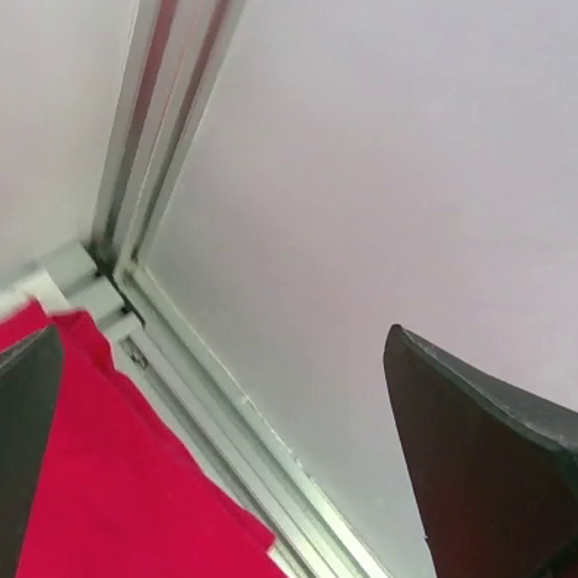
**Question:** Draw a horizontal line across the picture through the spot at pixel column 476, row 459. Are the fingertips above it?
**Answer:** yes

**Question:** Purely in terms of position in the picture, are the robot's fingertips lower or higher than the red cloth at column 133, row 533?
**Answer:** higher

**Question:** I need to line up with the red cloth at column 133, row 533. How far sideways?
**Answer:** 1.8 inches left

